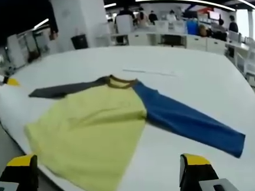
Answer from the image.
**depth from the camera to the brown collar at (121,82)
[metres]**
0.52 meters

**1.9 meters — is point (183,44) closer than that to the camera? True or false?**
False

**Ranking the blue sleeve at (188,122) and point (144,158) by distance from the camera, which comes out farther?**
The blue sleeve at (188,122)

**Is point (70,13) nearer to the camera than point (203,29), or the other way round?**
Point (203,29)

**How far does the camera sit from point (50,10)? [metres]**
2.52 meters

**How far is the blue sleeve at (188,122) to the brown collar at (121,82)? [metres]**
0.31 meters

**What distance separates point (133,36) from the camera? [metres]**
2.37 meters

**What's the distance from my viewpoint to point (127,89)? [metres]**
0.47 meters

